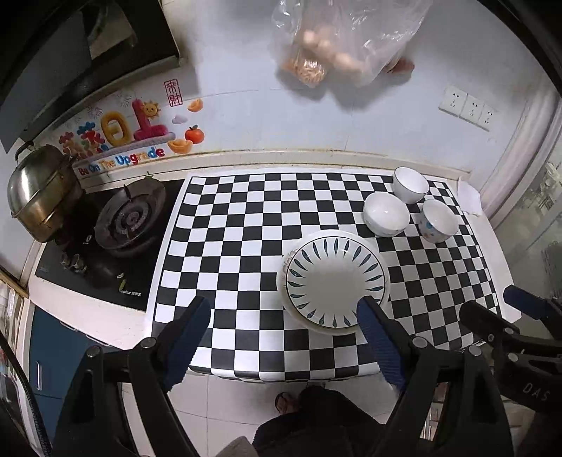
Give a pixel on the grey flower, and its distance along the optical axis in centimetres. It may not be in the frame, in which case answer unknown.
unknown
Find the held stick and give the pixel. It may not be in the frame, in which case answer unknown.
unknown
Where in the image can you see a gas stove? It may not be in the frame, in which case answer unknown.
[130, 219]
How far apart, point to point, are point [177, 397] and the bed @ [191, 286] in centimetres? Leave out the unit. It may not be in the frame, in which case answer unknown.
unknown
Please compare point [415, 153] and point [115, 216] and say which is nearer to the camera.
point [115, 216]
